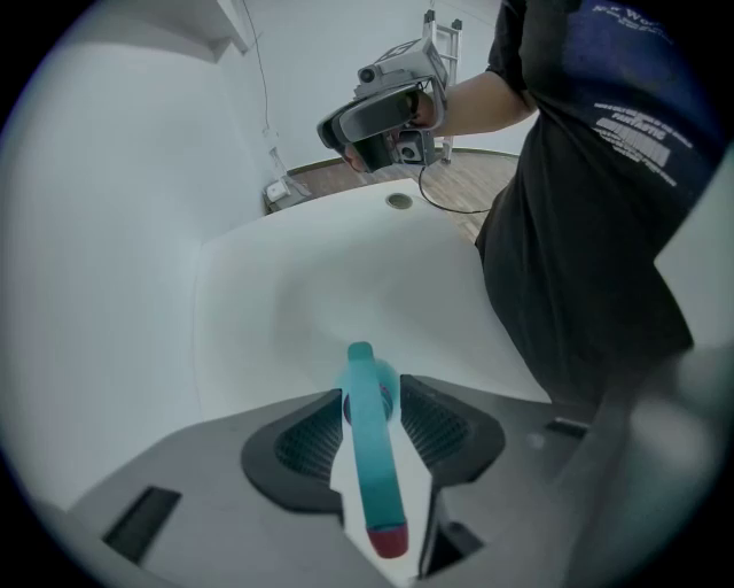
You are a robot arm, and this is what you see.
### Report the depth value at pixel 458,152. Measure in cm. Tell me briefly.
Looking through the camera, pixel 458,152 is about 207.3 centimeters away.

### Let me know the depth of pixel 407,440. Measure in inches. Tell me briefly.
Along the camera's viewing axis, pixel 407,440 is 7.6 inches out.

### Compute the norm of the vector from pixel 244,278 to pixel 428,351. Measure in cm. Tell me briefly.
The actual distance between pixel 244,278 and pixel 428,351 is close to 36.5 centimeters.

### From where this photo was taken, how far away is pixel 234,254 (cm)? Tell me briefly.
Pixel 234,254 lies at roughly 32.6 centimeters from the camera.

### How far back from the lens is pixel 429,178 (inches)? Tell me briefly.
The depth of pixel 429,178 is 63.0 inches.

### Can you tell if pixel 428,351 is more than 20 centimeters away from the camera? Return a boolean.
True

